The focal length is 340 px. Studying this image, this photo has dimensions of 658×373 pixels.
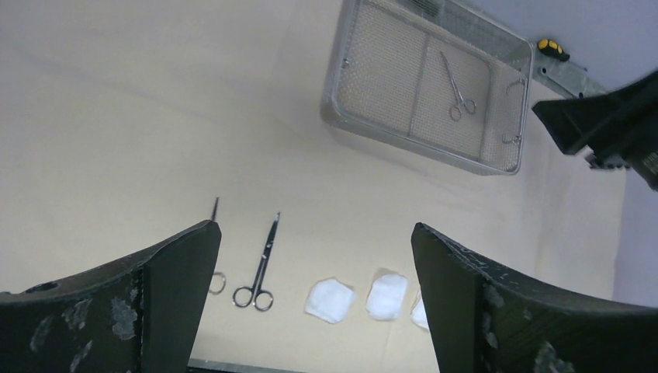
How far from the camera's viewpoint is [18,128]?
37.2 centimetres

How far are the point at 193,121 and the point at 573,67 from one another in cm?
78.7

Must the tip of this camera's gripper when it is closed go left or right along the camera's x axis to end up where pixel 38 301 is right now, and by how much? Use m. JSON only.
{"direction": "left", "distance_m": 0.045}

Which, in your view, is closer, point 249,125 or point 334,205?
point 249,125

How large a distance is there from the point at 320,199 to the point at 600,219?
0.656 m

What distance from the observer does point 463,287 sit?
0.093 m

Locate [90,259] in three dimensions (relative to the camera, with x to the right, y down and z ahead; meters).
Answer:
(-0.281, 0.083, 0.391)

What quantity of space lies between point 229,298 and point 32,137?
11.69 inches

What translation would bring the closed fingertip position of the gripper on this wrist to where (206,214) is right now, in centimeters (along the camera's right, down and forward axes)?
(-15.3, 1.6, 29.0)

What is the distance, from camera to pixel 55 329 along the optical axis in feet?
0.198

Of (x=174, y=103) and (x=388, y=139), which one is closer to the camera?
(x=174, y=103)

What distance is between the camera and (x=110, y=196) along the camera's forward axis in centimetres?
40.2

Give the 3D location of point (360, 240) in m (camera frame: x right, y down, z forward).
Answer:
(0.050, 0.080, 0.516)

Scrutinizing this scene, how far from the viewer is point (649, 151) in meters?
0.300

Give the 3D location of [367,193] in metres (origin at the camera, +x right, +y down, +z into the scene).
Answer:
(0.061, 0.008, 0.524)

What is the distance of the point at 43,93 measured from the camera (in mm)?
382

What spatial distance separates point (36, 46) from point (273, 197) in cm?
32.6

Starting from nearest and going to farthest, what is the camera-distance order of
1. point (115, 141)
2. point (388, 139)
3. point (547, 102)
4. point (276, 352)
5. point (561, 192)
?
point (547, 102) → point (115, 141) → point (276, 352) → point (388, 139) → point (561, 192)

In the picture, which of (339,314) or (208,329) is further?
(339,314)

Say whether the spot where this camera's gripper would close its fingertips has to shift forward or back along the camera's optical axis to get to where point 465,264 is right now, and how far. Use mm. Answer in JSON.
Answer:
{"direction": "back", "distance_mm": 55}

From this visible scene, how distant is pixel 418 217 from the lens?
0.557m

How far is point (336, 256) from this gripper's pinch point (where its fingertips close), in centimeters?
36.2

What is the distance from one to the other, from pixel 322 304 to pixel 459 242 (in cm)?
26.9

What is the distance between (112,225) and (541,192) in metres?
0.740

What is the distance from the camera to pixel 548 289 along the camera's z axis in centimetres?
7.8

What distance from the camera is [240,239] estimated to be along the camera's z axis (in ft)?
1.489

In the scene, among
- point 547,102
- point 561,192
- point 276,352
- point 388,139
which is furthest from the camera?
point 561,192
